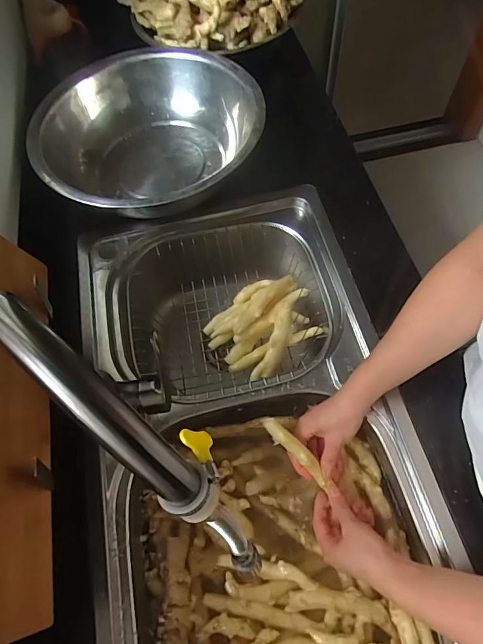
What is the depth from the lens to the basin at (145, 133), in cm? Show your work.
Edges: (26, 132), (263, 132)
Physical span across the view: about 40.7 cm
Span in the image = 263 - 26 = 237 px
Focal length: about 420 px
Distance from the camera = focal length * physical span / span in the image = 420 * 40.7 / 237 = 72.1 cm
